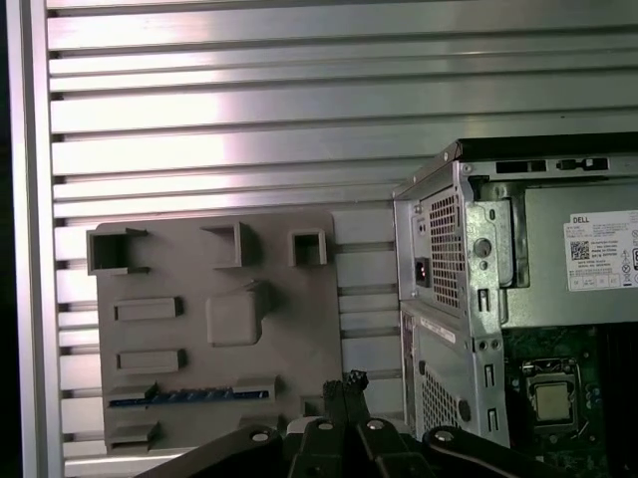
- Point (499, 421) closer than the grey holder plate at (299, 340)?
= Yes
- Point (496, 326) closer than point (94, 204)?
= Yes
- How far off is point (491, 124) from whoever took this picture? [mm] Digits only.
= 377
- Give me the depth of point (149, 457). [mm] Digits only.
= 357
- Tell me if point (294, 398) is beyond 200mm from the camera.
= Yes
